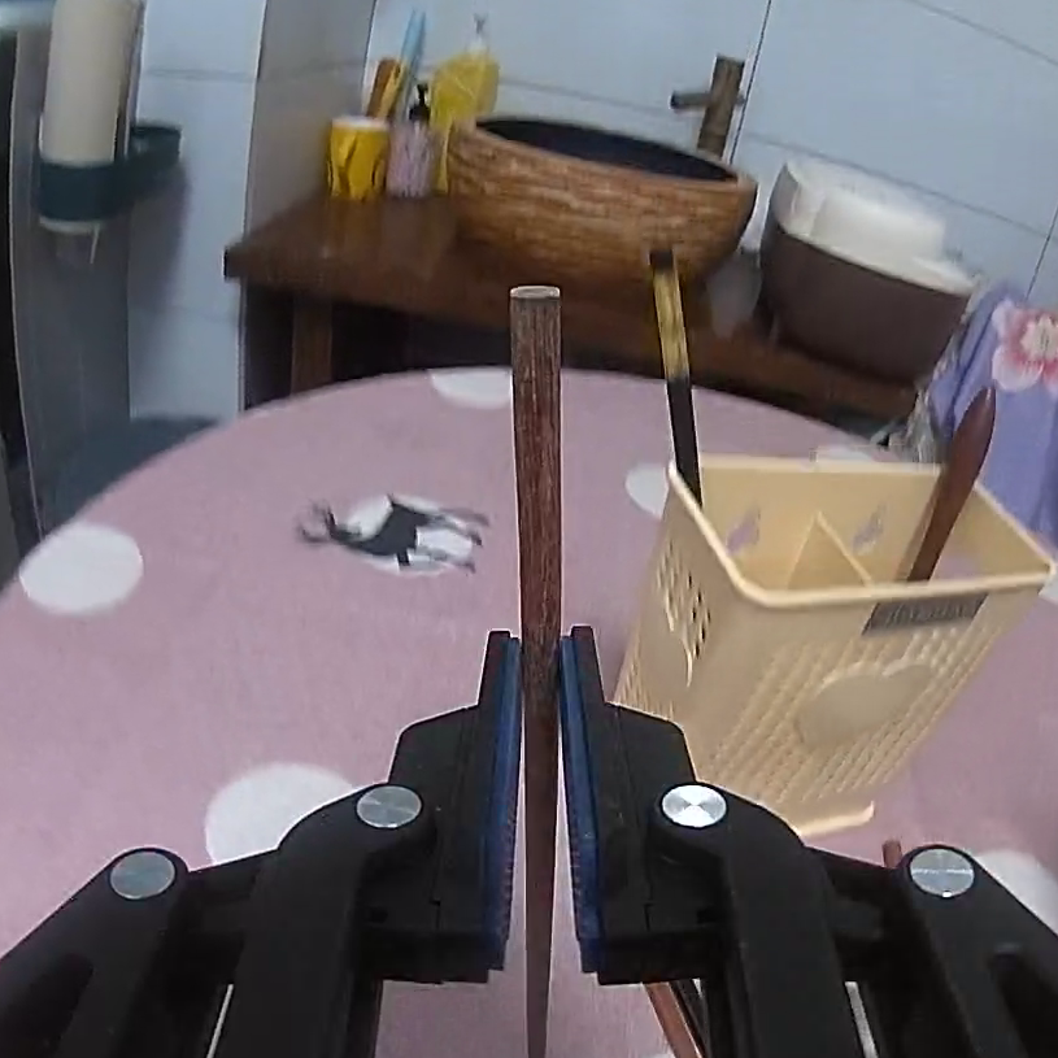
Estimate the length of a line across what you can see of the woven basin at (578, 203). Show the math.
True span ≈ 34.0 cm
Edge pixels: (449, 182), (740, 237)
Span in the image = √((740 − 449)² + (237 − 182)²) = 296 px
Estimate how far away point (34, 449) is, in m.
0.771
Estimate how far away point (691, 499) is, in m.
0.243
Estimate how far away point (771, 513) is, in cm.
28.3
